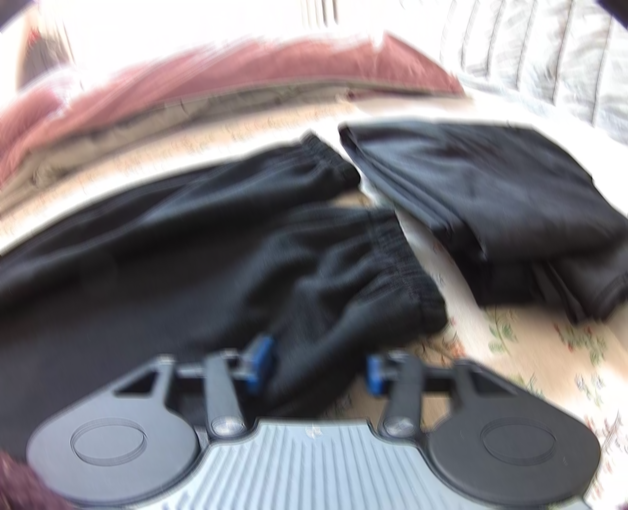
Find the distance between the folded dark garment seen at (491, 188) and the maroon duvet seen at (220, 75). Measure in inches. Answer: Approx. 23.4 inches.
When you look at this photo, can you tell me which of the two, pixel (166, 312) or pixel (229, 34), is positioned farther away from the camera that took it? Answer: Pixel (229, 34).
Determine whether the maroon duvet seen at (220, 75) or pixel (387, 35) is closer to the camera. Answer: The maroon duvet seen at (220, 75).
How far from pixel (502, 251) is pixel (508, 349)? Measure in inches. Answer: Approx. 2.4 inches.
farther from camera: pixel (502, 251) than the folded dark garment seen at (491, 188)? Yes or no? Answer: No.
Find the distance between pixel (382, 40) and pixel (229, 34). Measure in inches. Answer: Approx. 74.9 inches.
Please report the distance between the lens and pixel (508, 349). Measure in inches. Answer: Approx. 5.8 inches.
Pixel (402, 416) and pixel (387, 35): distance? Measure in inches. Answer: Approx. 35.6 inches.
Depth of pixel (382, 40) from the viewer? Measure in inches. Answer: Approx. 23.2 inches.
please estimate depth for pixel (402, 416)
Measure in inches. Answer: Approx. 2.4 inches.
